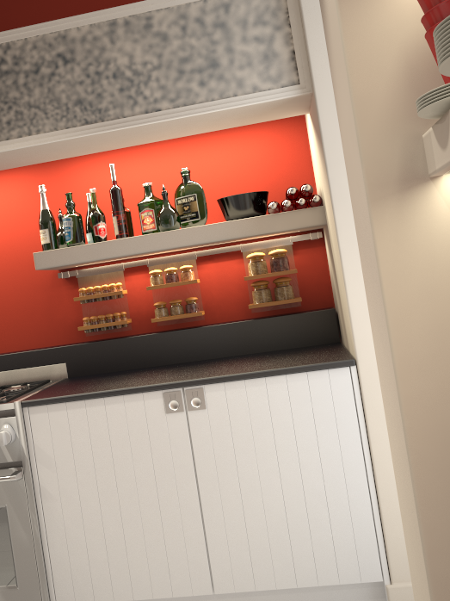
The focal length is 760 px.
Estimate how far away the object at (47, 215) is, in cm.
373.2
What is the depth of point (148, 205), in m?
3.702
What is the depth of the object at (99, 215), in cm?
377.5
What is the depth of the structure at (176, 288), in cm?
380.3
